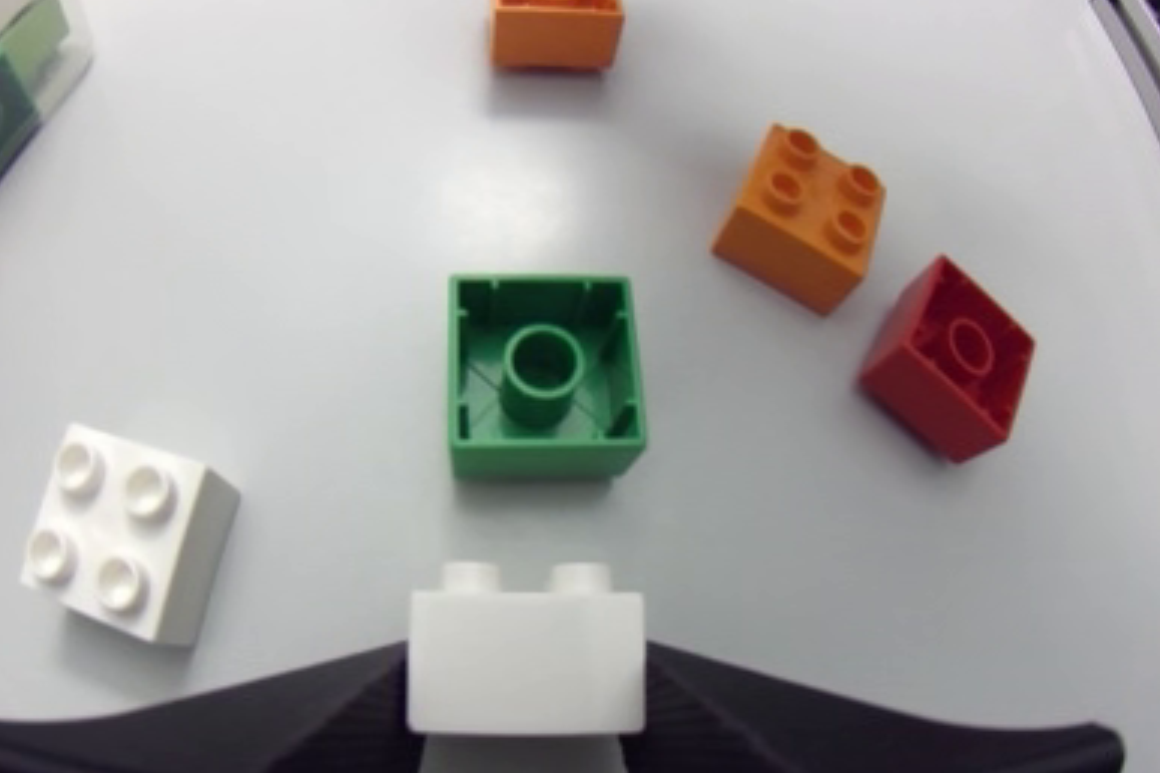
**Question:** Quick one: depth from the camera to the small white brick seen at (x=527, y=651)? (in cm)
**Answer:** 9.0 cm.

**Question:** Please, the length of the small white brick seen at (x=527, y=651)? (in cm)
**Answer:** 3.2 cm.

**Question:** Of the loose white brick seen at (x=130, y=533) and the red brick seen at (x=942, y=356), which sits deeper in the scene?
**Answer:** The red brick.

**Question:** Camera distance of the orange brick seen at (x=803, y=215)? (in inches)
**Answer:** 5.1 in.

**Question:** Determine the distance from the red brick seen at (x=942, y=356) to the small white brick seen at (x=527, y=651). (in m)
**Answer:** 0.107 m.

